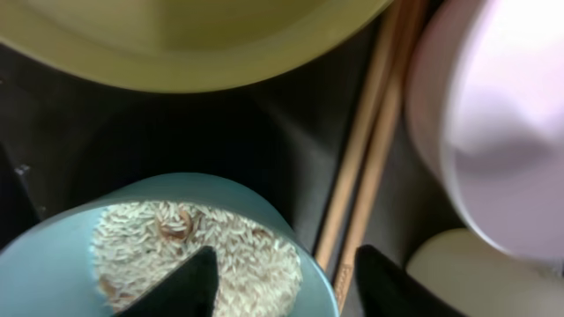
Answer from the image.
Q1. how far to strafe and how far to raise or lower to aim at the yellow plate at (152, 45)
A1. left: 4.8 cm, then up: 6.4 cm

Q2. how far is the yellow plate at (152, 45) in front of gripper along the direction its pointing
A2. 4.1 cm

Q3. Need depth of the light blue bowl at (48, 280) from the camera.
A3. 10.3 cm

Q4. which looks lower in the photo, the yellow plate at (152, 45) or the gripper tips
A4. the gripper tips

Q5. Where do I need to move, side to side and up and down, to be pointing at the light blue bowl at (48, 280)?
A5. left: 8.5 cm, then down: 1.3 cm

